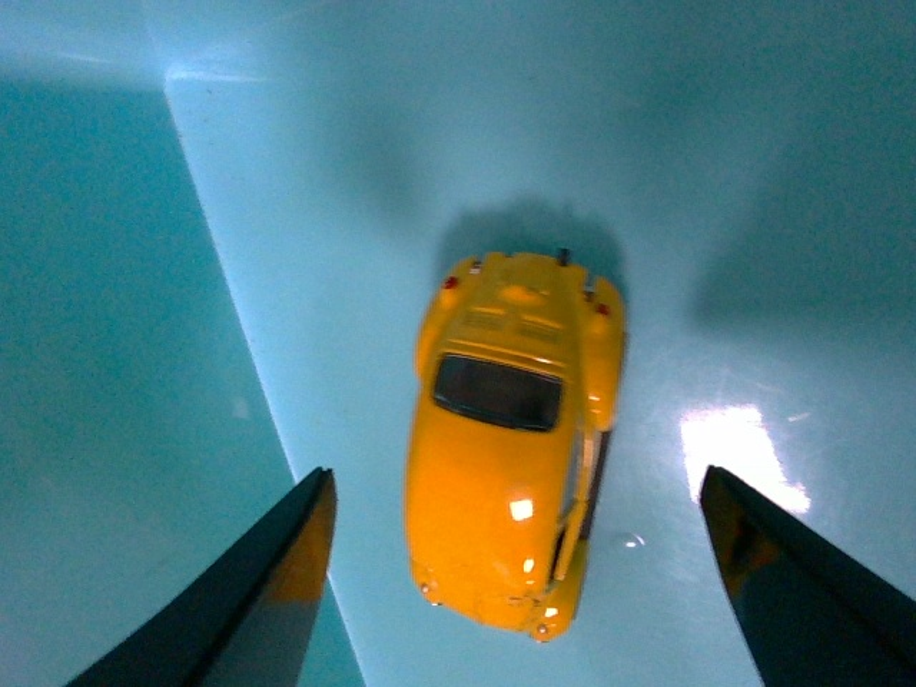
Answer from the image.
### Is the gap between the fingertips and the yellow beetle toy at <513, 437> smaller than 3 cm? (yes/no)
yes

